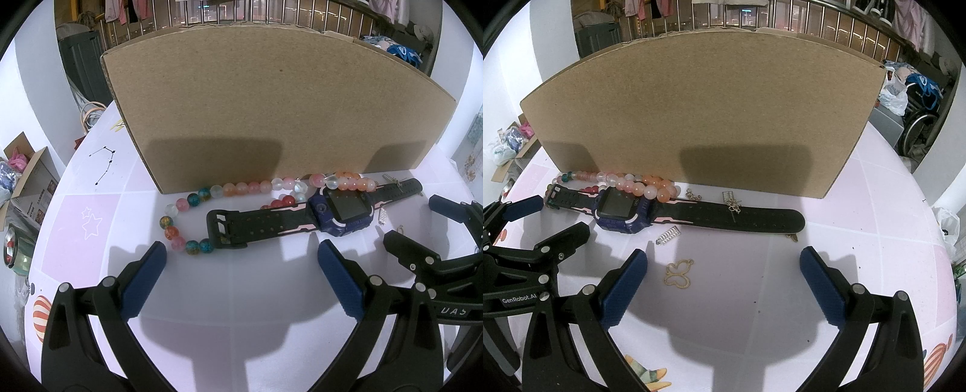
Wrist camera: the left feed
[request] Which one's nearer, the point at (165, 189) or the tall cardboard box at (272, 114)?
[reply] The tall cardboard box at (272, 114)
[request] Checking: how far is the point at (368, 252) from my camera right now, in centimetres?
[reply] About 10.0 cm
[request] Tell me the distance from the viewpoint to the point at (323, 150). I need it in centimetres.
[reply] About 11.1 cm
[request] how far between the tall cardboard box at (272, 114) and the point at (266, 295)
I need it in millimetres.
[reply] About 94 mm
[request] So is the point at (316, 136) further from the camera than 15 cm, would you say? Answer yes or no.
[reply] No
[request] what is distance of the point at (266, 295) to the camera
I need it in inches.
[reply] About 3.5 in
